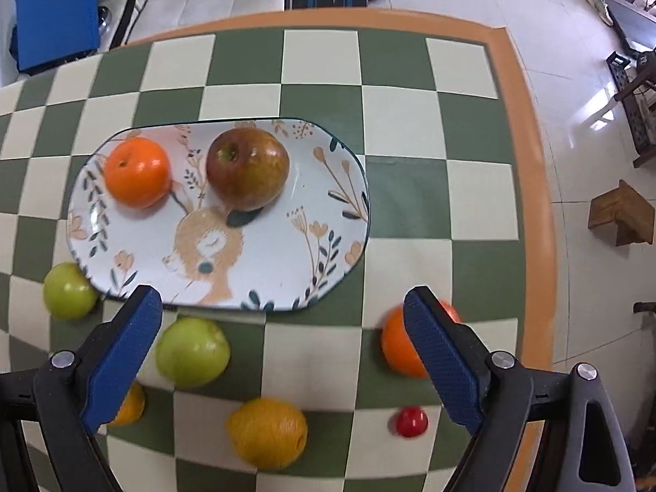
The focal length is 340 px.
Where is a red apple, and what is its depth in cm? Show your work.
Location: (249, 169)
Edges: (216, 137), (276, 197)
Size in pixels = sqrt((276 - 216)^2 + (197 - 137)^2) = 85 px
Physical size ≈ 6.3 cm
Distance from the camera = focal length * physical size / size in pixels = 340 * 6.3 / 85 = 25.2 cm
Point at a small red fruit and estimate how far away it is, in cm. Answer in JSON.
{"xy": [411, 421], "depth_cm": 20.9}
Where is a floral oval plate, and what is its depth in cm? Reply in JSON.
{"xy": [284, 242], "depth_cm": 27.0}
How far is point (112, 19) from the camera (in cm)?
79.2
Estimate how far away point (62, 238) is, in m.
0.302
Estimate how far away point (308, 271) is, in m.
0.258
